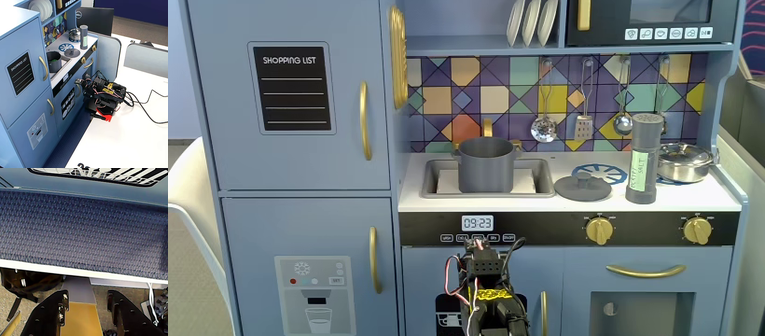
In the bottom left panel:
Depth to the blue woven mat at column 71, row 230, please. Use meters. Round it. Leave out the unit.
0.25
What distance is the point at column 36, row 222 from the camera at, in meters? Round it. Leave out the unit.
0.25
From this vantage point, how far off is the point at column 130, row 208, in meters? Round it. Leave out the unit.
0.25
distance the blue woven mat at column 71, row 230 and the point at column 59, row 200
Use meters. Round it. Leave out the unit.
0.04
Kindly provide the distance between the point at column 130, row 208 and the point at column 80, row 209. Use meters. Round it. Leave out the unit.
0.06
